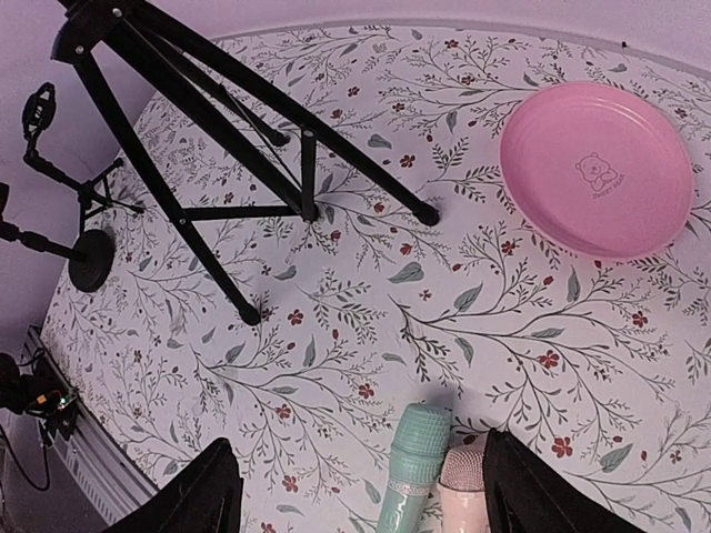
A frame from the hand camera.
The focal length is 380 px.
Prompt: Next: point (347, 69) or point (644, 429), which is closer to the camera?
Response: Point (644, 429).

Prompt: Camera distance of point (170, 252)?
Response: 480 mm.

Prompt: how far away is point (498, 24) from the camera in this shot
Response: 414 mm.

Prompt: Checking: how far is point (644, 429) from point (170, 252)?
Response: 576 mm.

